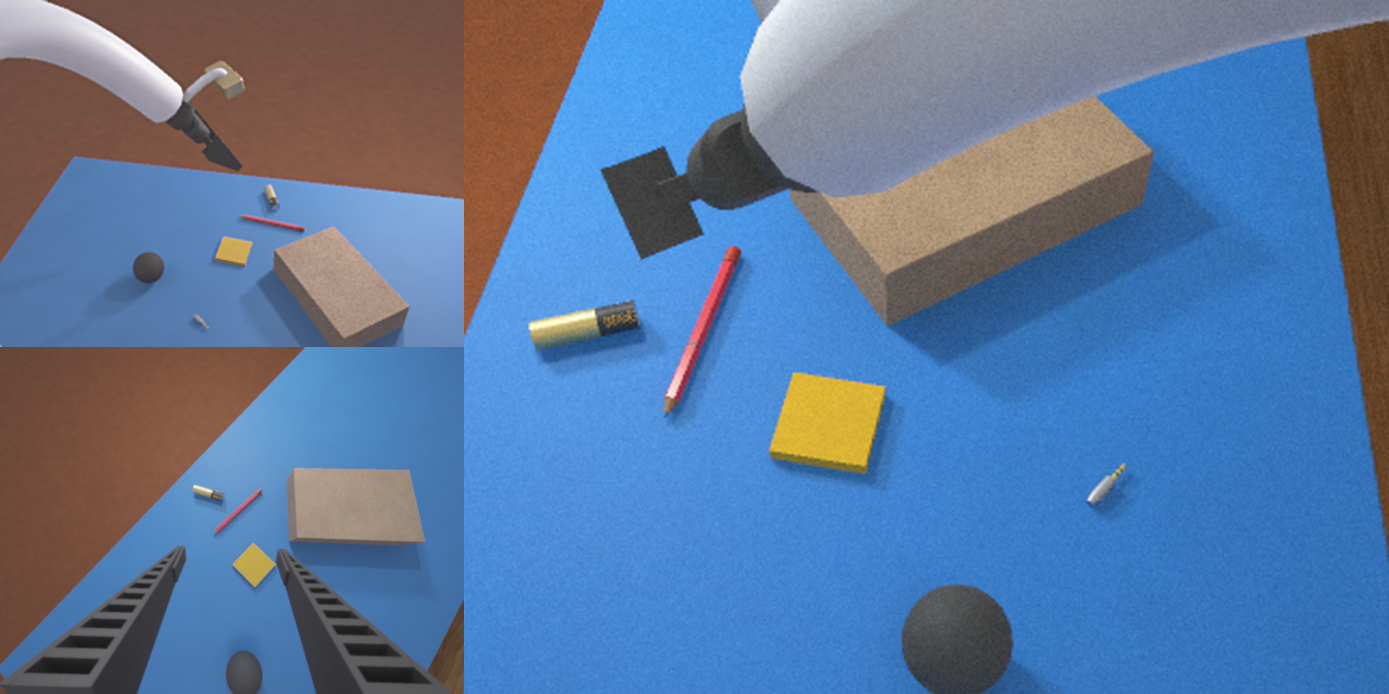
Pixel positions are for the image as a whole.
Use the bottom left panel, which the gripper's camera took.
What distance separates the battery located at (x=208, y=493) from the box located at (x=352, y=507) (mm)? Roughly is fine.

Around 267 mm, point to point.

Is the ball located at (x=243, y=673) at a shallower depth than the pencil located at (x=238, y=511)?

Yes.

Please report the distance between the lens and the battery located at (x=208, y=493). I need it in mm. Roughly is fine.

354 mm.

